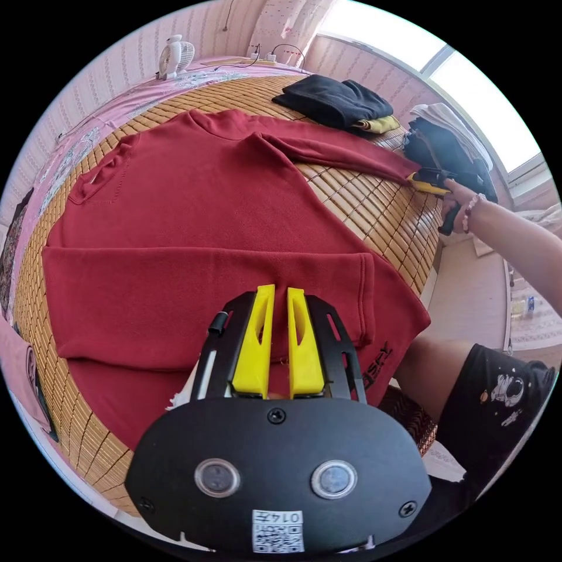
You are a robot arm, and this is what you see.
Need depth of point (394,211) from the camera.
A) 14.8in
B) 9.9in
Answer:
B
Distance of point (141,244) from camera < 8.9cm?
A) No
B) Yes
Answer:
A
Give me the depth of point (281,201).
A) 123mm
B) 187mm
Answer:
B
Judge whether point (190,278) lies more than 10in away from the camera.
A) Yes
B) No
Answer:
B
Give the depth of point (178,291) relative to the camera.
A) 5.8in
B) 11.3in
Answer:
A
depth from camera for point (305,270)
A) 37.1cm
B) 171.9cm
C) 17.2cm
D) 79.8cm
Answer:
C
